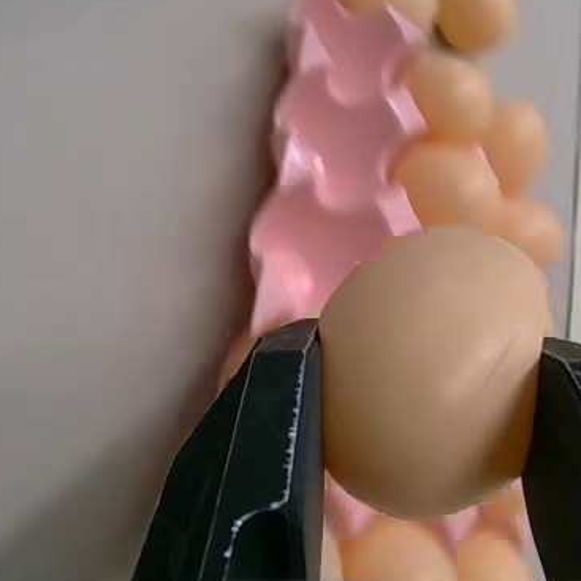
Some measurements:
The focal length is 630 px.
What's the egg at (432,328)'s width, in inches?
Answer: About 1.2 inches
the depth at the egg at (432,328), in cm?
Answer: About 8.5 centimetres
